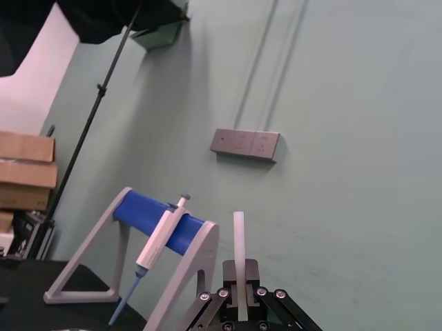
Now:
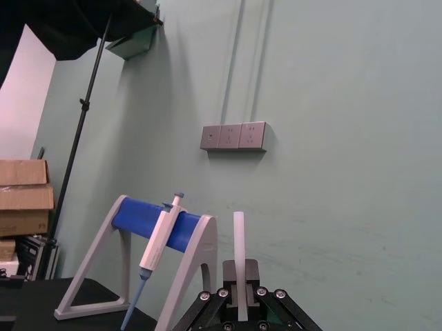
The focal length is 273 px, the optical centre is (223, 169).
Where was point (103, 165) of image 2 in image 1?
[110, 152]
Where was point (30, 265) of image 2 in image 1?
[24, 240]
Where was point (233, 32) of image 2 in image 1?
[258, 39]
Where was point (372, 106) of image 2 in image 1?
[390, 133]
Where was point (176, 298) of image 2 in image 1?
[169, 301]
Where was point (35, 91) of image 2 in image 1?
[54, 69]
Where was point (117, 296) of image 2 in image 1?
[108, 287]
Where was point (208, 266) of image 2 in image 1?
[204, 273]
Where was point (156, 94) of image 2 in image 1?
[173, 89]
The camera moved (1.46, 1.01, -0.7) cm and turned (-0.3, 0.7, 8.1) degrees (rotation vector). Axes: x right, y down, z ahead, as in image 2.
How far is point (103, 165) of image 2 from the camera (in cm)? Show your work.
In image 1: (110, 152)
Lens distortion: small
Without the rotation = (110, 152) rotated by (0.3, -0.7, -8.1) degrees = (105, 167)
Parallax in x = 105 - 103 = 2 px, too small to triangulate
Depth by eye ≈ 152.3 cm
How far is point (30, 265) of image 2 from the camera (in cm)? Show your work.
In image 1: (24, 240)
Lens distortion: small
Without the rotation = (24, 240) rotated by (0.3, -0.7, -8.1) degrees = (31, 267)
Parallax in y = 267 - 265 = 2 px, too small to triangulate
Depth by eye ≈ 154.7 cm
